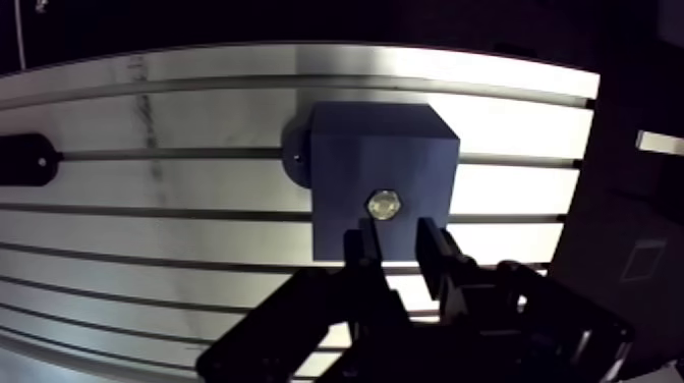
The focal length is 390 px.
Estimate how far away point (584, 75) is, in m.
0.23
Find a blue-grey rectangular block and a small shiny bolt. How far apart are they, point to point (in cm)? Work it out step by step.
Blue-grey rectangular block: pixel (383, 144), depth: about 18.7 cm
Small shiny bolt: pixel (383, 205), depth: about 20.0 cm
Difference across the image: about 3.0 cm
Depth difference = 20.0 - 18.7 = 1.3 cm
Straight-line distance = sqrt(difference across the image^2 + depth difference^2) = sqrt(3.0^2 + 1.3^2) = 3.3 cm
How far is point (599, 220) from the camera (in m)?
1.38
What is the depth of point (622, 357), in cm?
8.6
